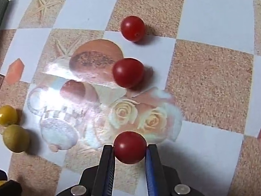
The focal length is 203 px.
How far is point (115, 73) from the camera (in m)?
0.15
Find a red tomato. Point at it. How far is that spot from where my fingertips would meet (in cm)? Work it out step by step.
Where the fingertips would meet: pixel (130, 156), depth ≈ 12.9 cm
Red tomato: pixel (129, 148), depth ≈ 11.5 cm
Ahead = object depth - fingertip depth = 11.5 - 12.9 = -1.4 cm
Right of the fingertips ≈ 0.0 cm
Down from the fingertips ≈ -0.9 cm
Distance = √(ahead² + right² + down²) = √((-1.4)² + 0.0² + (-0.9)²) = 1.7 cm
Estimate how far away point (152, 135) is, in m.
0.15
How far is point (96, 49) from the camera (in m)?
0.18
